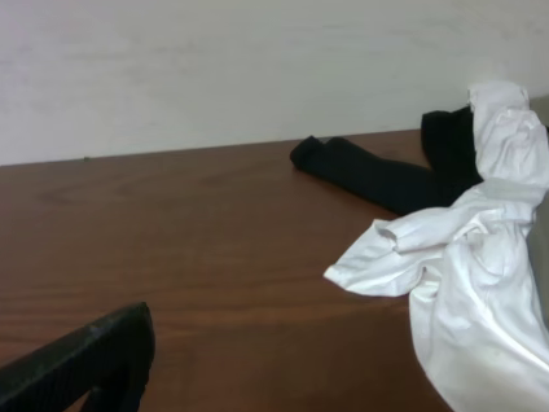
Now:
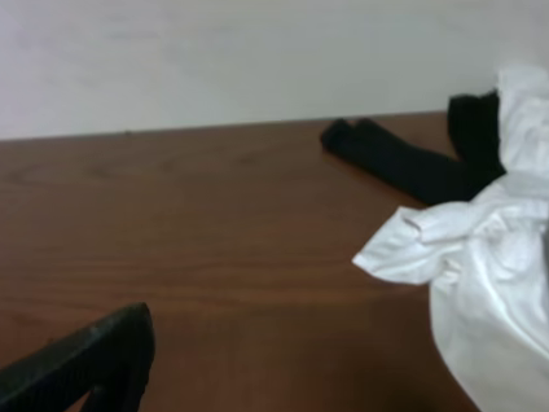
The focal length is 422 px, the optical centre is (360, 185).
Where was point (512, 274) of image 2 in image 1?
[496, 278]
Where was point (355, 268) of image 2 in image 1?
[327, 283]
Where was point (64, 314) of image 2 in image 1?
out of view
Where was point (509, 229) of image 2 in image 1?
[490, 233]
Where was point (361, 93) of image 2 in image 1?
[333, 113]
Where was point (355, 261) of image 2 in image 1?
[327, 275]
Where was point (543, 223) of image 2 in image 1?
[525, 225]
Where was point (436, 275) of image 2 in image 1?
[415, 285]
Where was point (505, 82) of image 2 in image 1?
[477, 96]
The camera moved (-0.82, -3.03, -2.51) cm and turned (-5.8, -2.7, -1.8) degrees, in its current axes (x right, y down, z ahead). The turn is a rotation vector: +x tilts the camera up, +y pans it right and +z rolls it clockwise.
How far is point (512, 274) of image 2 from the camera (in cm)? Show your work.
Match in image 1: (496, 278)
Lens distortion: small
With the camera's turn undone = (496, 278) rotated by (5.8, 2.7, 1.8) degrees = (513, 240)
Parallax in y = 240 − 274 = -34 px
Pixels from centre = 240 − 185 = 55 px
Depth = (focal length × move down − pixels from centre × move ahead) / parallax = (422 × (-3.03) − 55 × (-2.51)) / (-34) = (-1278.66 − (-138.05)) / (-34) = -1140.61 / (-34) = 33.5 cm
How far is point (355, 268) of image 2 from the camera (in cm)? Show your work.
Match in image 1: (327, 283)
Lens distortion: small
With the camera's turn undone = (327, 283) rotated by (5.8, 2.7, 1.8) degrees = (345, 238)
Parallax in y = 238 − 268 = -30 px
Pixels from centre = 238 − 185 = 53 px
Depth = (focal length × move down − pixels from centre × move ahead) / parallax = (422 × (-3.03) − 53 × (-2.51)) / (-30) = (-1278.66 − (-133.03)) / (-30) = -1145.63 / (-30) = 38.2 cm
